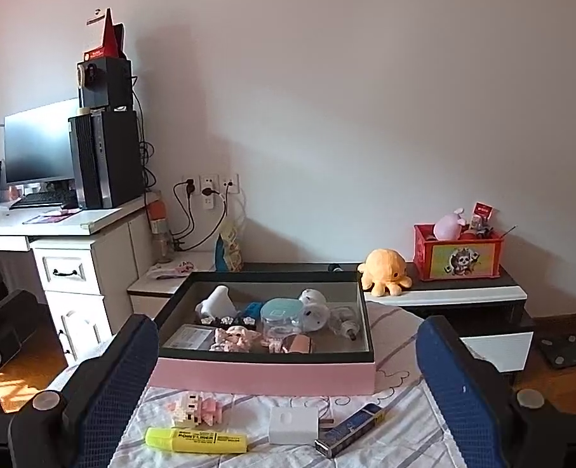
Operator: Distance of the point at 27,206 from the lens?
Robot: Looks like 1.52 m.
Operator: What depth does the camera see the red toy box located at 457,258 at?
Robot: It's about 1.33 m away.
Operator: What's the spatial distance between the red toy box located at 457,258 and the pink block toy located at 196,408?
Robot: About 1.21 m apart.
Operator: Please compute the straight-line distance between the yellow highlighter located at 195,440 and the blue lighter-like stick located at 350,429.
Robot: They're about 0.15 m apart.
